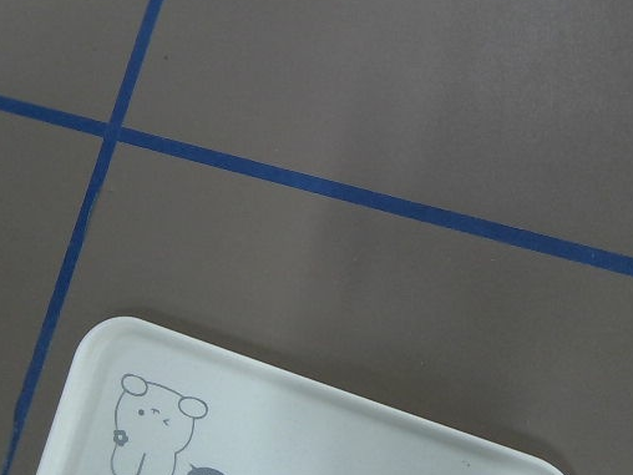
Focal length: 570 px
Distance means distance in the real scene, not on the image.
**Question:** Find the distance between the point at (540, 143) and the point at (384, 259). Roughly is fine.
**Answer:** It comes to 0.11 metres.

**Question:** For the log: distance between the point at (526, 75) and the point at (379, 64)? Roughly is fine.
**Answer:** Roughly 0.09 metres.

**Question:** i need the depth for the point at (553, 158)
Roughly is fine.
**Answer:** The camera is 0.33 metres from the point at (553, 158).

